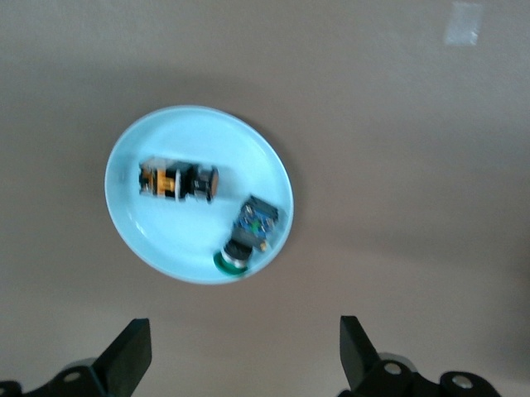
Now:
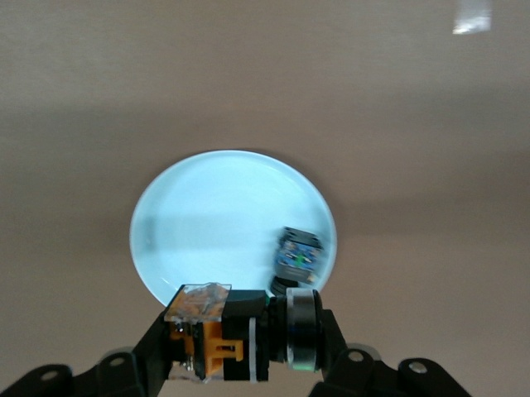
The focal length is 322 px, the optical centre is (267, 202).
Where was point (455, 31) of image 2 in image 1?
[445, 42]
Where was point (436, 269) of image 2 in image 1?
[385, 268]
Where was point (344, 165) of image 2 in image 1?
[316, 148]
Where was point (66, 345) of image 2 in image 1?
[34, 261]
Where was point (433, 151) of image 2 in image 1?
[403, 153]
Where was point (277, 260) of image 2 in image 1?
[235, 223]
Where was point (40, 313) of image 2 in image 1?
[15, 225]
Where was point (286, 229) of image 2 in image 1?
[250, 197]
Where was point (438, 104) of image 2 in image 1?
[416, 109]
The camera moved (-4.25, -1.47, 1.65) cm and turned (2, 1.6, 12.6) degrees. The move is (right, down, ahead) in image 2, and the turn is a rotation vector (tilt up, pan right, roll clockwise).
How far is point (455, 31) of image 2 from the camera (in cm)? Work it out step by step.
Match in image 1: (445, 42)
Lens distortion: small
Without the rotation = (445, 42) rotated by (-2, -1.6, -12.6) degrees = (394, 25)
Shift in x = 394 - 455 = -61 px
Pixels from centre = 394 - 267 = 127 px
Depth = (focal length * move right - pixels from centre * move ahead) / shift = (322 * (-4.25) - 127 * 1.65) / (-61) = (-1368.5 - 209.55) / (-61) = -1578.05 / (-61) = 25.9 cm
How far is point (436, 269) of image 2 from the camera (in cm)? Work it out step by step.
Match in image 1: (385, 268)
Lens distortion: small
Without the rotation = (385, 268) rotated by (-2, -1.6, -12.6) degrees = (388, 253)
Shift in x = 388 - 436 = -48 px
Pixels from centre = 388 - 267 = 121 px
Depth = (focal length * move right - pixels from centre * move ahead) / shift = (322 * (-4.25) - 121 * 1.65) / (-48) = (-1368.5 - 199.65) / (-48) = -1568.15 / (-48) = 32.7 cm
